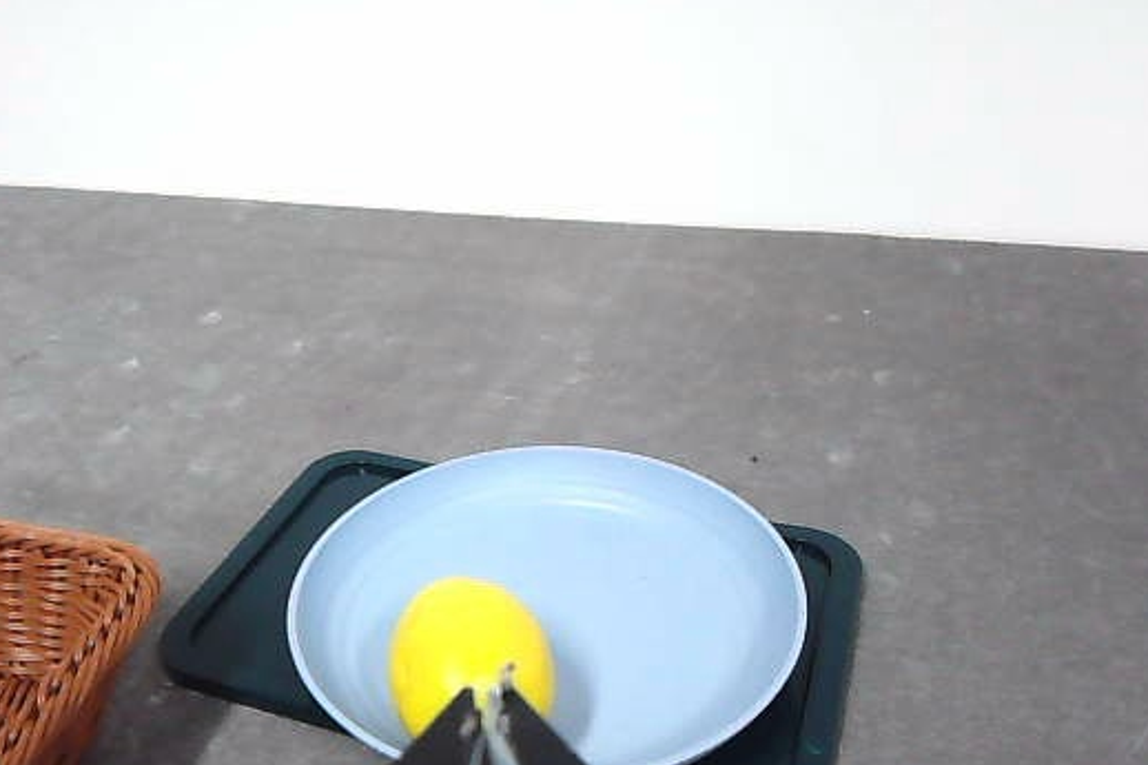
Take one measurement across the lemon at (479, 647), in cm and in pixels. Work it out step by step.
Actual span ≈ 5.5 cm
Endpoints: (389, 664), (546, 636)
Span in pixels = √((546 − 389)² + (664 − 636)²) = 159 px
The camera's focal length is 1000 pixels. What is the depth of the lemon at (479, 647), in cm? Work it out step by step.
Depth = focal length × actual span / span in pixels = 1000 × 5.5 / 159 = 34.6 cm
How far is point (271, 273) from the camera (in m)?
0.73
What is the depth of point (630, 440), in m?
0.53
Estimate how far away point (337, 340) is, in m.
0.64
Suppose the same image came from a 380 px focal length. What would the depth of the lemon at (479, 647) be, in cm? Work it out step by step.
Depth = focal length × actual span / span in pixels = 380 × 5.5 / 159 = 13.1 cm
